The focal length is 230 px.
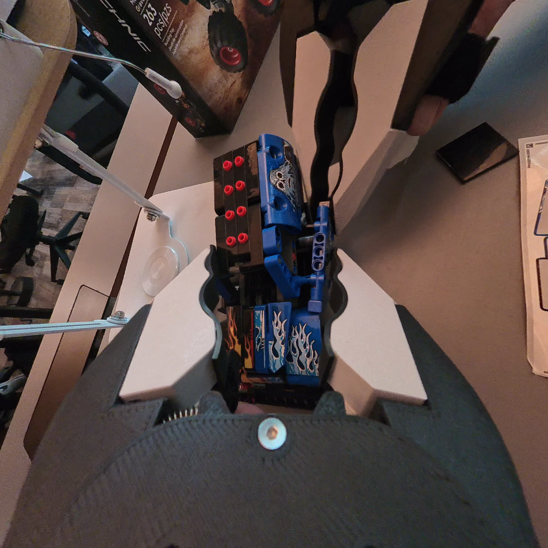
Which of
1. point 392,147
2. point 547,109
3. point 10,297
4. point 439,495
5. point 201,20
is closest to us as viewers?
point 439,495

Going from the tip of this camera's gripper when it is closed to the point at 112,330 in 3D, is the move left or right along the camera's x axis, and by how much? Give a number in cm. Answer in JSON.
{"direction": "left", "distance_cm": 21.2}

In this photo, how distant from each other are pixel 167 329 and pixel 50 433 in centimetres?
3.5

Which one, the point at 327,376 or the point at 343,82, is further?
the point at 343,82

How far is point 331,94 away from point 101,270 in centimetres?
39.4

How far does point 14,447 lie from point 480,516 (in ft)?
1.938

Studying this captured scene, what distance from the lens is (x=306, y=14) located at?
0.114 metres

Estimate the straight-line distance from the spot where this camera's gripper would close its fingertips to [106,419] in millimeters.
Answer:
116

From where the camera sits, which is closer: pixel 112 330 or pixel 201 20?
pixel 201 20

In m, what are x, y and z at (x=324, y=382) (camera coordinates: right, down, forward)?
(0.027, 0.059, 0.125)

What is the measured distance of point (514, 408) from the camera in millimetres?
124

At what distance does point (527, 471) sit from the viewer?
11.6cm

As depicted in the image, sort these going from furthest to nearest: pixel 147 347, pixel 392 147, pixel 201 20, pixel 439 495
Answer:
pixel 201 20 → pixel 392 147 → pixel 147 347 → pixel 439 495

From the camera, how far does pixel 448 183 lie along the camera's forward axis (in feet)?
0.533

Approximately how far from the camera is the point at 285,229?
5.22 inches

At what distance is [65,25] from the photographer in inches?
5.66

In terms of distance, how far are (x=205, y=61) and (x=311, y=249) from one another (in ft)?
0.782

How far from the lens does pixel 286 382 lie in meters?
0.131

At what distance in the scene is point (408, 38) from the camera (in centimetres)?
8.9

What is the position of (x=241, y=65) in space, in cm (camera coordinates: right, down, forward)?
(-3.7, -24.0, 26.6)

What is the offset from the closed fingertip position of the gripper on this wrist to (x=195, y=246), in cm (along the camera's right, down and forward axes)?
(-9.1, -1.6, 11.4)

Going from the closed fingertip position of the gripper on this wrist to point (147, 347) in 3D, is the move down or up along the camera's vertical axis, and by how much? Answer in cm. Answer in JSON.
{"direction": "down", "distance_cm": 3.9}

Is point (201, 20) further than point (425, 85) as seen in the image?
Yes

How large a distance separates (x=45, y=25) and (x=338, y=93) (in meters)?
0.182

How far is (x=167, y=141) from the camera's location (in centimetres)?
35.4

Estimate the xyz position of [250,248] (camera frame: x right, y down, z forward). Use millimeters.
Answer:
(-13, -14, 128)

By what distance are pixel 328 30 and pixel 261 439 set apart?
6.88 inches
